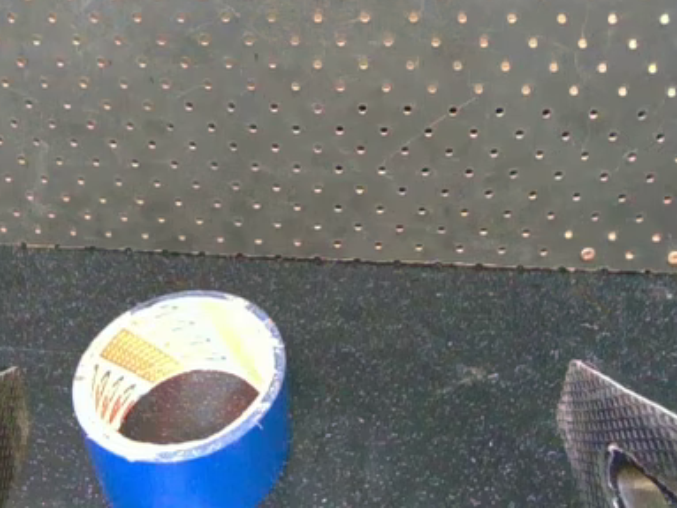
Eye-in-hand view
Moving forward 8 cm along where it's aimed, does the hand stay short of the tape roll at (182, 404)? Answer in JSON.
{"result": true}
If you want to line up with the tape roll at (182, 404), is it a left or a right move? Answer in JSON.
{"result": "left"}
